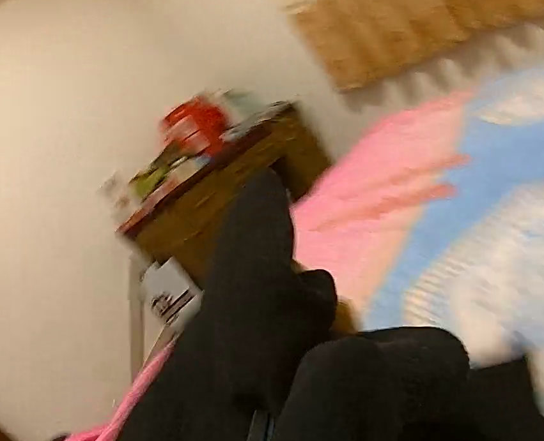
The wooden side table at column 220, row 194 appears at a camera distance of 1.85m.
Checking the surface at column 448, row 36 against the surface at column 287, row 76, the farther from the camera turns out to be the surface at column 287, row 76.
Taking depth into account, the surface at column 526, row 136 and the surface at column 323, row 237 are 0.38m apart.
Measured from the camera, the surface at column 130, row 360 is 1.87m away.
